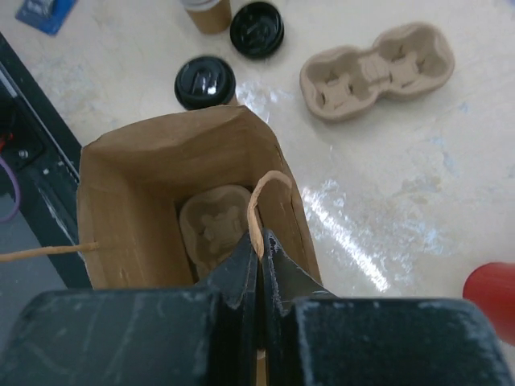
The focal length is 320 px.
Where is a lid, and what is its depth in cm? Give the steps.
Pixel: (256, 26)
Endpoints: (230, 30), (283, 30)
Size in pixels = 283 − 230 = 53 px
Actual size ≈ 9.0 cm
Distance = focal length × actual size / size in pixels = 320 × 9.0 / 53 = 54.3 cm
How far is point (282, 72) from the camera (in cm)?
53.4
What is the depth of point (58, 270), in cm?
51.9
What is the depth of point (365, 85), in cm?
46.4
